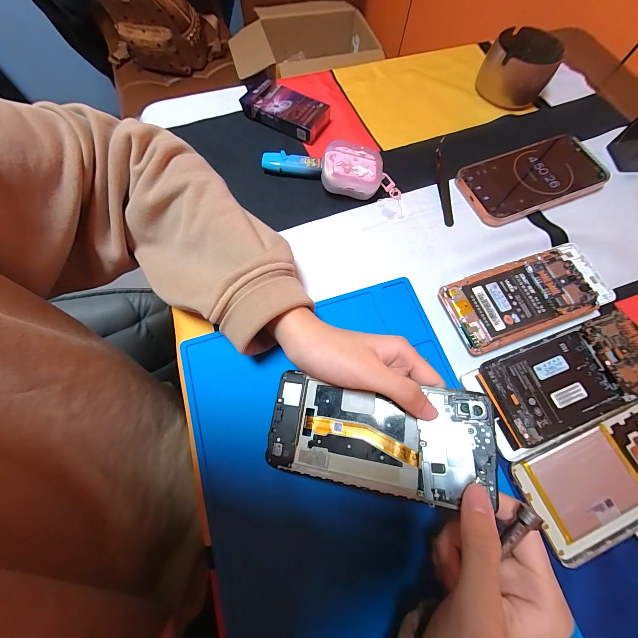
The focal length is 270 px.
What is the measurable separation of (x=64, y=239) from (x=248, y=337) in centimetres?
18.7

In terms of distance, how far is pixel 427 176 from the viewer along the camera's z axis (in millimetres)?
323

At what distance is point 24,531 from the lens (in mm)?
202

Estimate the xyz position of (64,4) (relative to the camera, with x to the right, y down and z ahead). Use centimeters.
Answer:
(-74.5, -91.9, 80.1)

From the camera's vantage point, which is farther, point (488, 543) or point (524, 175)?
point (524, 175)

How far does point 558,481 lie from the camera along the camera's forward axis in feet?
0.715

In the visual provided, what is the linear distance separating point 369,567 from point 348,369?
0.152 meters

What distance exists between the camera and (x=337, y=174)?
0.942ft

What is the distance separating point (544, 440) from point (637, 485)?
0.254 ft

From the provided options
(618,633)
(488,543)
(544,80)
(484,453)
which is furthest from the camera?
(544,80)

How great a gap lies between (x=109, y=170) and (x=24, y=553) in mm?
297

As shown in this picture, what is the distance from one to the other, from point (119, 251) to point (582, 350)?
43.8 cm

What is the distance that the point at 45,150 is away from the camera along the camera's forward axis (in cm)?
20.1

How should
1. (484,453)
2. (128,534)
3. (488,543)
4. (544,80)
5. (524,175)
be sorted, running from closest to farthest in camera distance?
1. (488,543)
2. (484,453)
3. (128,534)
4. (524,175)
5. (544,80)

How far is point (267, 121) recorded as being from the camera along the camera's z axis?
345 millimetres

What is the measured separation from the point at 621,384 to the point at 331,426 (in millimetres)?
255

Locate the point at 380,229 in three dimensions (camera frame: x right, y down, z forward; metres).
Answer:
(0.068, -0.099, 0.304)

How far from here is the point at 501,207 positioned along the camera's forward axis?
0.299m

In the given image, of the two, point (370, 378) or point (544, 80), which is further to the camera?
point (544, 80)

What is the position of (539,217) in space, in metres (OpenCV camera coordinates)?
(0.249, -0.115, 0.309)

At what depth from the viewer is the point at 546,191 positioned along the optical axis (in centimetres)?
31.1

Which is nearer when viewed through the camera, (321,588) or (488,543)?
(488,543)

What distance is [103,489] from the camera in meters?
0.271
